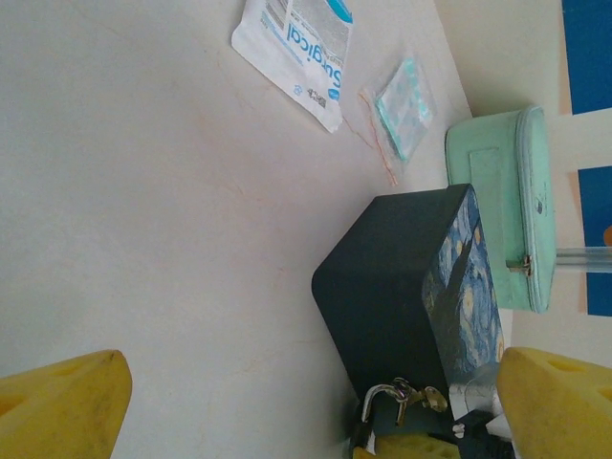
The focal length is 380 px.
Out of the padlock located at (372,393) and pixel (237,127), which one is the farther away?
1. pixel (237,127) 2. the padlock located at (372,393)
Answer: 2. the padlock located at (372,393)
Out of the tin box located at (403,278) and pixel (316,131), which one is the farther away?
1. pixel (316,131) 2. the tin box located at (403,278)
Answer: 1. pixel (316,131)
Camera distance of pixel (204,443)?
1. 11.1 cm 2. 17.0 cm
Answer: 2. 17.0 cm
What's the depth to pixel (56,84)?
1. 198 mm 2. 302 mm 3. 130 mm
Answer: 3. 130 mm
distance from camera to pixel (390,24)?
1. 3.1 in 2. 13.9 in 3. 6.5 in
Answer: 2. 13.9 in
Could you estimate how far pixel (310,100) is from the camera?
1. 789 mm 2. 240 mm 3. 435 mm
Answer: 2. 240 mm
